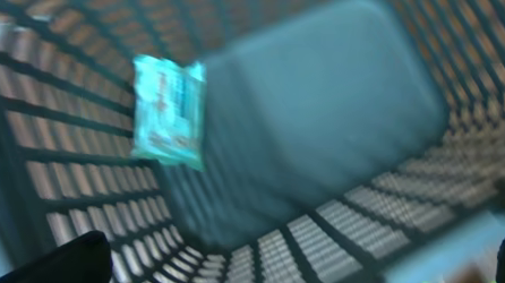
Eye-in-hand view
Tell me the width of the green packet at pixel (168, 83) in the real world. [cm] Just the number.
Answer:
7.2
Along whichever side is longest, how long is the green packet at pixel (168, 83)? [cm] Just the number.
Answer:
11.9
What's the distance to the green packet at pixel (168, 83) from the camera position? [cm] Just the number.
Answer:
41.1
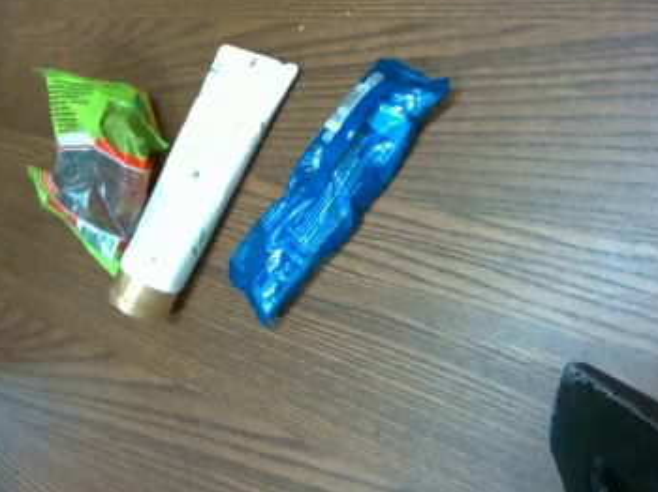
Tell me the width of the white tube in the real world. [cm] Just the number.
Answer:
5.3
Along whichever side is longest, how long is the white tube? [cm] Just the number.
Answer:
21.4
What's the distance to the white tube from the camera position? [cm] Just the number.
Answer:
45.7
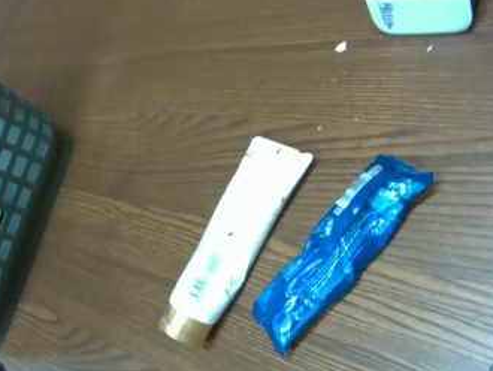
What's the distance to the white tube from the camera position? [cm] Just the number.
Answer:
47.8
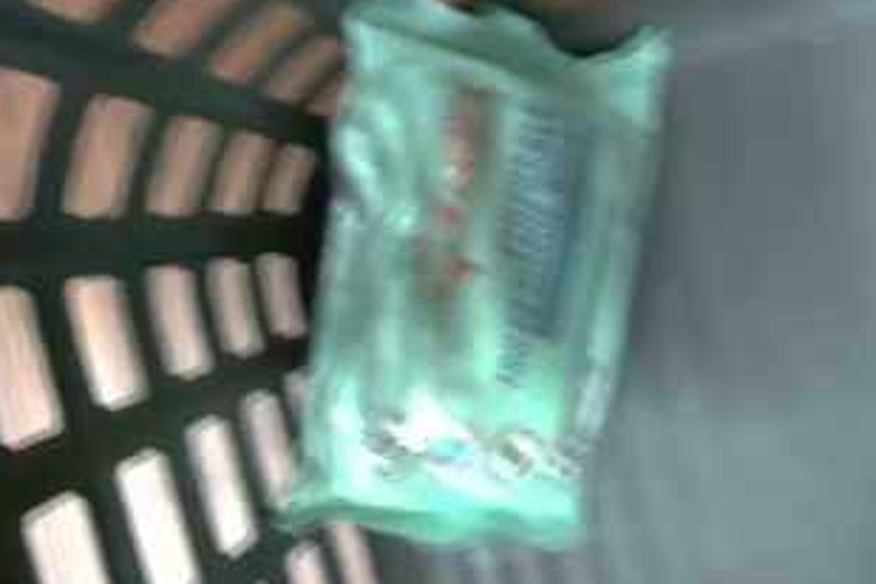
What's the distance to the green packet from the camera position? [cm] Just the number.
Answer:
20.0
